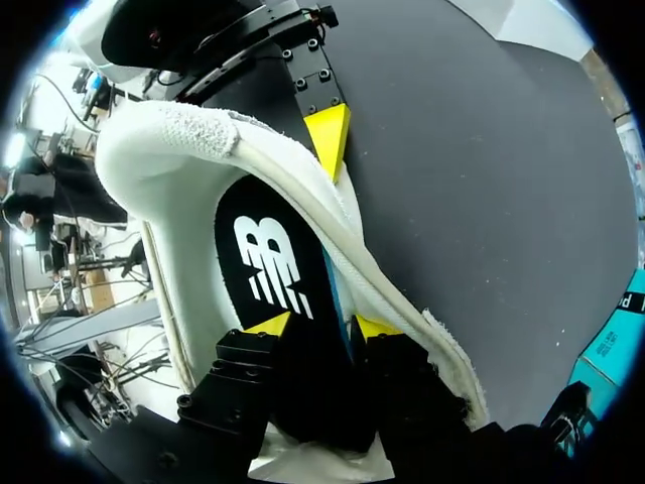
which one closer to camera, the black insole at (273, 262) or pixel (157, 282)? pixel (157, 282)
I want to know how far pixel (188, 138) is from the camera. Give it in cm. 4.7
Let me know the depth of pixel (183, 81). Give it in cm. 8.9
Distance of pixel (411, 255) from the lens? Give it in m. 0.122
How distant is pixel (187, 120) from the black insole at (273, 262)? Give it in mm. 75
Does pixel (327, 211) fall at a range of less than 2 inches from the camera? Nope
